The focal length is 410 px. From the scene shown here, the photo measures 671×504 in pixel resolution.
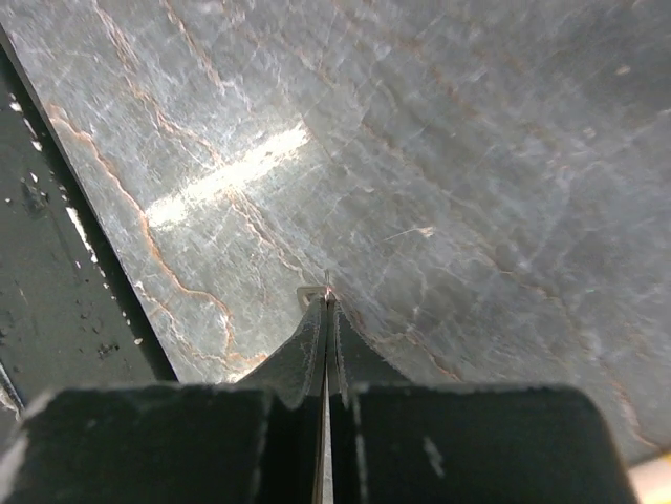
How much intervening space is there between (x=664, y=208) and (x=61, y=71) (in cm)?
25.3

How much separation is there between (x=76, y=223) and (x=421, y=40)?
0.538ft

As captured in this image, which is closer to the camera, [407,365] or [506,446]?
[506,446]

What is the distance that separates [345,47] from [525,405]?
0.161 m

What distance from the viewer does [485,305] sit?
0.165 meters

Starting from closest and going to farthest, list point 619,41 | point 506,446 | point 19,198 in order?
point 506,446
point 619,41
point 19,198

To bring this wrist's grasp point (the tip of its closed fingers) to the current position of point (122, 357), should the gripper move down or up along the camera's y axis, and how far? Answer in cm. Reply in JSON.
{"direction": "down", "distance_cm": 2.5}

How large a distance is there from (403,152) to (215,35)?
0.091m

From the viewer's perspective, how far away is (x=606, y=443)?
32mm

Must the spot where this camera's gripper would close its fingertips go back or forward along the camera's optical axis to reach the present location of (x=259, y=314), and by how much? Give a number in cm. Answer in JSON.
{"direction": "forward", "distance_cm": 2.4}

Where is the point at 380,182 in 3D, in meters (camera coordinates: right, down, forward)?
(0.019, -0.029, 0.166)

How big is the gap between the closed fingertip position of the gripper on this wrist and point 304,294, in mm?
24

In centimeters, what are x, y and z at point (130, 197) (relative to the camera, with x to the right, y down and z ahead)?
(-8.7, -2.4, 17.5)

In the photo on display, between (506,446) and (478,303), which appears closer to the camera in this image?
(506,446)

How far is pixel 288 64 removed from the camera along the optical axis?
0.166 m

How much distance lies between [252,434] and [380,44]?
164 millimetres

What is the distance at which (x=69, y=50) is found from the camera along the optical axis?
17.3 cm

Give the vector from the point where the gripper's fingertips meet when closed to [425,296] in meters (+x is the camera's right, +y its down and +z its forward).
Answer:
(0.039, -0.003, 0.018)

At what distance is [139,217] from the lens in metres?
0.175

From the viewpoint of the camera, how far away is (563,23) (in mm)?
156

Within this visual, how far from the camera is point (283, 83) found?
0.166 meters

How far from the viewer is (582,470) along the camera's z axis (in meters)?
0.030

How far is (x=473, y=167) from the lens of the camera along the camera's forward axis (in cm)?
16.2

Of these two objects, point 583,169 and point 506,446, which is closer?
point 506,446

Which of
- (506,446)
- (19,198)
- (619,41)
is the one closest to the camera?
(506,446)

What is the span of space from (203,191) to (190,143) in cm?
2.1

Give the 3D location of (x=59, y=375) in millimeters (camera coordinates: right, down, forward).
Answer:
(-122, 54, 180)
